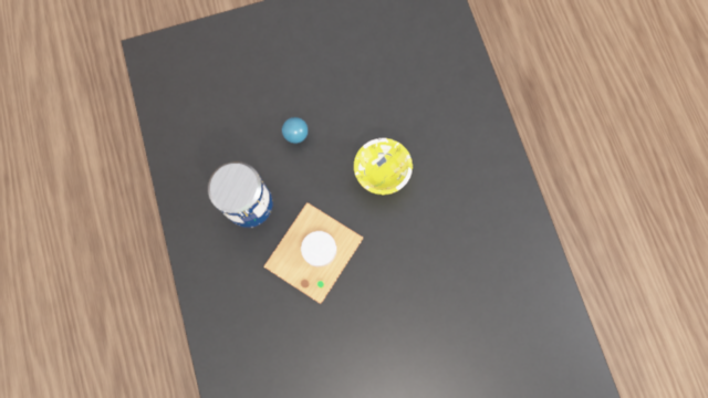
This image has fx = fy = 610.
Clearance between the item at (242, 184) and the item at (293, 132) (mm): 78
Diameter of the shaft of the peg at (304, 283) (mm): 12
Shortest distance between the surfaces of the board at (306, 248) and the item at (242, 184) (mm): 39
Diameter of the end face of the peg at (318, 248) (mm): 51
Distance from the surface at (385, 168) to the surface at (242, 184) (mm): 232
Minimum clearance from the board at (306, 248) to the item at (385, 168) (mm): 66
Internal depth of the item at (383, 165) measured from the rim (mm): 36
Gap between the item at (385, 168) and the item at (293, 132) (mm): 90
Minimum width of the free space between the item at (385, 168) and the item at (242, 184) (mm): 133
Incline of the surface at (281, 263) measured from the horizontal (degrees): 0
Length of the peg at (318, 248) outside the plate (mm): 18
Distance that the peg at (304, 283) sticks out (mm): 7
